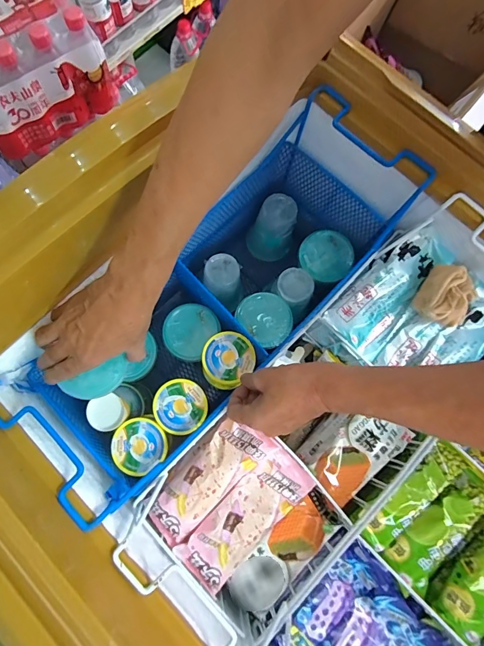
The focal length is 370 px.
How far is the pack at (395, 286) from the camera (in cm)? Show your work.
Edge pixels: (437, 240), (345, 339)
True size ~ 18.8 cm
Size in pixels = sqrt((437 - 345)**2 + (339 - 240)**2) = 135 px
Depth = focal length * true size / size in pixels = 370 * 18.8 / 135 = 51.5 cm
